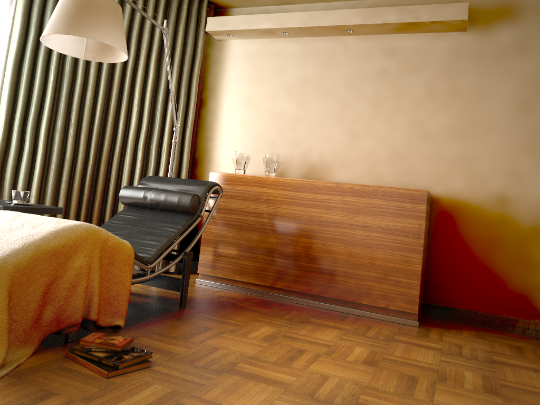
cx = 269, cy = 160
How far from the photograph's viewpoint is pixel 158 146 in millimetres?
4029

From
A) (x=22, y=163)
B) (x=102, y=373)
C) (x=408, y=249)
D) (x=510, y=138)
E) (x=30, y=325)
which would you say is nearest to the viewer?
(x=102, y=373)

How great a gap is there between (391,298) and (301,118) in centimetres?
164

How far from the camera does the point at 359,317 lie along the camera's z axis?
3.13m

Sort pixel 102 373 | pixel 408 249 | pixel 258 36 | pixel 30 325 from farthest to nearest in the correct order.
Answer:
1. pixel 258 36
2. pixel 408 249
3. pixel 30 325
4. pixel 102 373

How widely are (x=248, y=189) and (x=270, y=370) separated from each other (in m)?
1.79

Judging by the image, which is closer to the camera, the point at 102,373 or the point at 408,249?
the point at 102,373

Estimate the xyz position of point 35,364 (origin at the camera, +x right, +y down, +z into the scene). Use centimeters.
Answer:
(-88, 76, 174)

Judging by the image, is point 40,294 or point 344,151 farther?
point 344,151

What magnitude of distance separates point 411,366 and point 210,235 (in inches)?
74.6

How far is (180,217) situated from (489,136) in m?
2.30

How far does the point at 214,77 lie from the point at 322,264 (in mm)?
2058

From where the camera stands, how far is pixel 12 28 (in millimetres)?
3705

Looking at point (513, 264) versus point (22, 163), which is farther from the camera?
point (22, 163)

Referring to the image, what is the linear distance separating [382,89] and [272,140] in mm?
1017

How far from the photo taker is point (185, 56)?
4.17 m

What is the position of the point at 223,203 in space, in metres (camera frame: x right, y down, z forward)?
(-0.37, 0.34, 3.68)

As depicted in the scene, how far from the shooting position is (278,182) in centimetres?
352

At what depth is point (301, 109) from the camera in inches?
158

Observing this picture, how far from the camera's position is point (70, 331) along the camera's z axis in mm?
1994

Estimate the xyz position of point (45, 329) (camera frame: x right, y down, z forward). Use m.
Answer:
(-0.92, 0.69, 1.90)

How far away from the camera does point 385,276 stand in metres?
3.15

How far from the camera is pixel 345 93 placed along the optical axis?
3.87m
